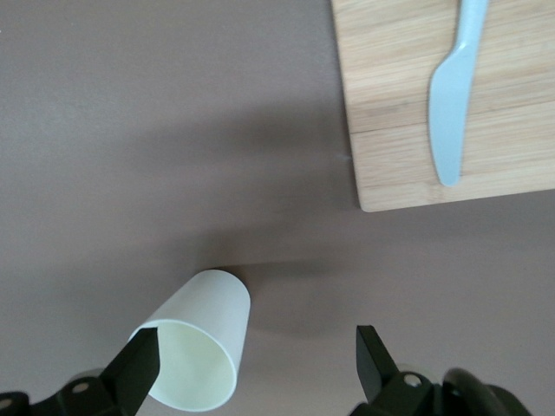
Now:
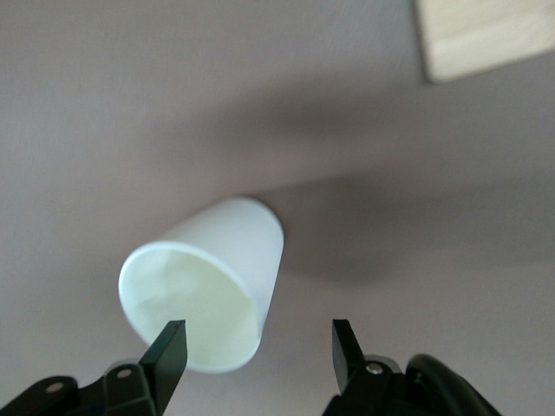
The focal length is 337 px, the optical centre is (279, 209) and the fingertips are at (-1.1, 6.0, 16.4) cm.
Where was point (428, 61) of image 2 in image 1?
[360, 198]
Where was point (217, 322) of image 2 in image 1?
[198, 370]
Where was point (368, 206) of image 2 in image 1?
[317, 282]
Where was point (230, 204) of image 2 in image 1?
[208, 276]
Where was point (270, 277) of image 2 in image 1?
[241, 334]
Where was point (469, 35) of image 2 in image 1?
[384, 188]
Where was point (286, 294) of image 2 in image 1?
[254, 345]
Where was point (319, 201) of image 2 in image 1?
[279, 276]
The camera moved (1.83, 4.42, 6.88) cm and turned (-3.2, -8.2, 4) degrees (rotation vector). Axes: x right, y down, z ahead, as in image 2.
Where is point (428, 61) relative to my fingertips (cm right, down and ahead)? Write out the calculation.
Same point in image 1: (360, 198)
Lens distortion: small
With the camera's turn undone = (360, 198) rotated by (3.2, 8.2, -4) degrees = (412, 170)
Shift in y = 170 - 61 = 109 px
Pixels from centre = 170 - 209 = -39 px
Depth = (focal length * move down - pixels from centre * move ahead) / shift = (337 * 4.42 - (-39) * 6.88) / 109 = (1489.54 - (-268.32)) / 109 = 1757.86 / 109 = 16.1 cm
Right of the camera: about 7.2 cm
Down from the camera: about -7.2 cm
Offset = (right, down, depth) - fingertips = (7.2, -7.2, 16.1) - (-1.1, 6.0, 16.4) = (8.3, -13.2, -0.3) cm
Would closing now pinch that exact spot? no
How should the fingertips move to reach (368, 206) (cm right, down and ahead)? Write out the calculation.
Same point in image 1: (317, 282)
Lens distortion: small
With the camera's turn undone = (317, 282) rotated by (3.2, 8.2, -4) degrees = (371, 260)
Shift in y = 260 - 206 = 54 px
Pixels from centre = 260 - 209 = 51 px
Depth = (focal length * move down - pixels from centre * move ahead) / shift = (337 * 4.42 - 51 * 6.88) / 54 = (1489.54 - 350.88) / 54 = 1138.66 / 54 = 21.1 cm
Right of the camera = (x - centre x) * depth / focal length = (368 - 279) * 21.1 / 337 = 5.6 cm
Down from the camera = (y - centre y) * depth / focal length = (206 - 209) * 21.1 / 337 = -0.2 cm
Offset = (right, down, depth) - fingertips = (5.6, -0.2, 21.1) - (-1.1, 6.0, 16.4) = (6.7, -6.2, 4.7) cm
Would closing now pinch that exact spot? no
